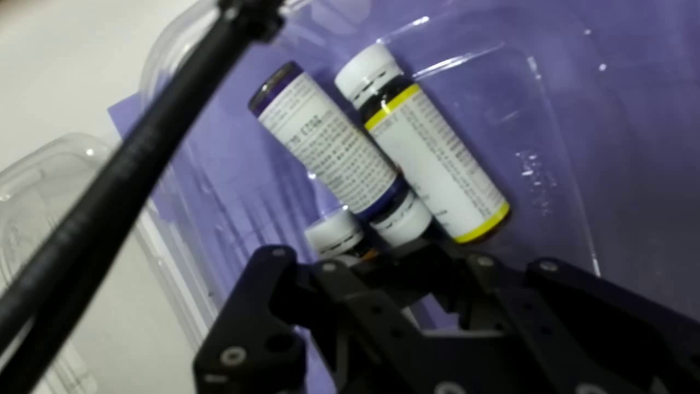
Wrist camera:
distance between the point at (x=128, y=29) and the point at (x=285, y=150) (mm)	89
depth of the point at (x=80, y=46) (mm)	185
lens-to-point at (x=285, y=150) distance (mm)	175
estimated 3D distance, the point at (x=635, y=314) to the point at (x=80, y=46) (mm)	235
